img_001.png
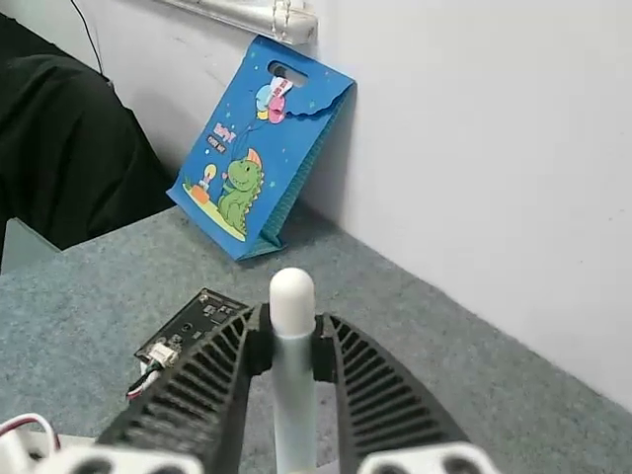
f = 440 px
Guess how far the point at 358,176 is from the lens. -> approx. 60.4 centimetres
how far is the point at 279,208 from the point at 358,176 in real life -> approx. 11.6 centimetres
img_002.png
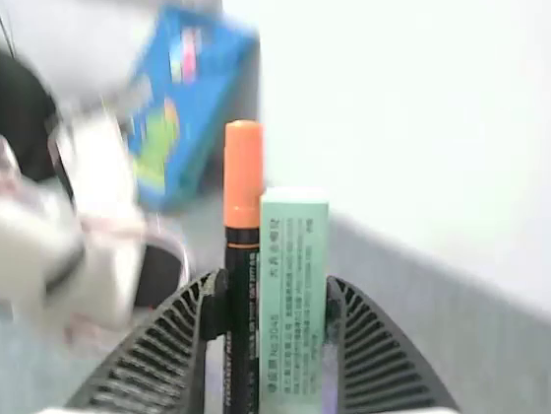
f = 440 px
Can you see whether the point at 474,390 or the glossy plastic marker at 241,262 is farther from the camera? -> the point at 474,390
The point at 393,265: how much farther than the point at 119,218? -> approx. 33.1 centimetres
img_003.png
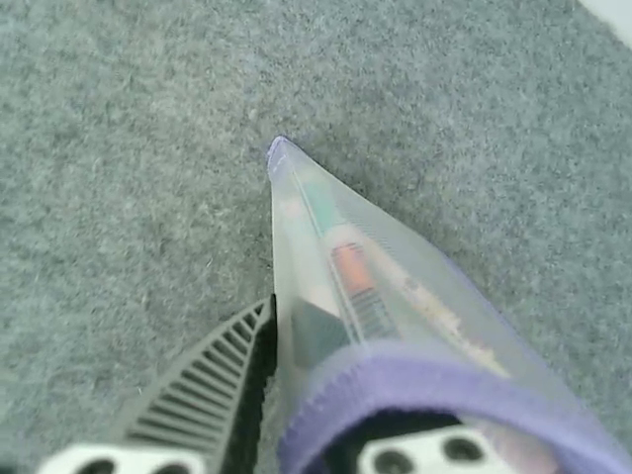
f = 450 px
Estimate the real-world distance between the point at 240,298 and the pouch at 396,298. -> approx. 15.3 centimetres
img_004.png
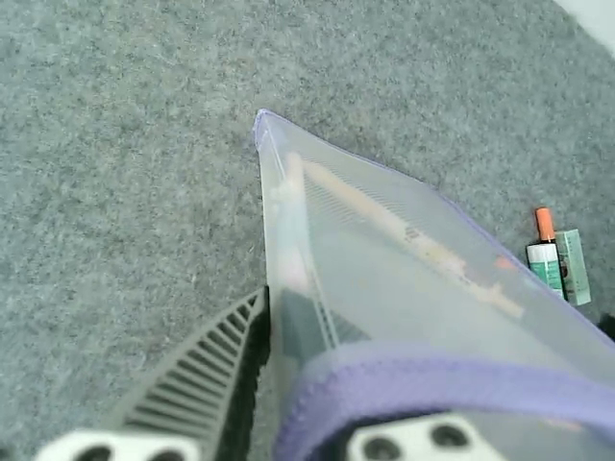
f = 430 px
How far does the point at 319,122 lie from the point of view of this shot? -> approx. 29.3 centimetres
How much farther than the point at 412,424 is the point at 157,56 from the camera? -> approx. 18.3 centimetres
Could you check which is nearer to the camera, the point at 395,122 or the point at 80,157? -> the point at 80,157
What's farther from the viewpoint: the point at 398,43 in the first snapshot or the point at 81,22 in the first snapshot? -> the point at 81,22 in the first snapshot
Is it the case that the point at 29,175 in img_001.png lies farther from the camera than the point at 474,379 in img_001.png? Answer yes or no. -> yes
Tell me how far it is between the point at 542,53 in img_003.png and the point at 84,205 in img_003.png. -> approx. 34.4 centimetres
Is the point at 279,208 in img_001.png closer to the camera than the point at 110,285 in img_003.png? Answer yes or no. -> no
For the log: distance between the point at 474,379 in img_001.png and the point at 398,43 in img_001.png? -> approx. 36.7 centimetres
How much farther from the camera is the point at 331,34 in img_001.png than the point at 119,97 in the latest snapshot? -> 29.9 centimetres
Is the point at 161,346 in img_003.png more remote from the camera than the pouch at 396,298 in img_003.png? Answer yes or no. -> yes
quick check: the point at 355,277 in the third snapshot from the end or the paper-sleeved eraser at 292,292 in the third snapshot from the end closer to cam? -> the paper-sleeved eraser at 292,292 in the third snapshot from the end
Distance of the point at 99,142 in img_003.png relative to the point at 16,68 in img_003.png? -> approx. 5.2 centimetres
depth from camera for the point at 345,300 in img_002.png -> approx. 11.6 centimetres
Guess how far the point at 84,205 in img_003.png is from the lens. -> approx. 23.5 centimetres
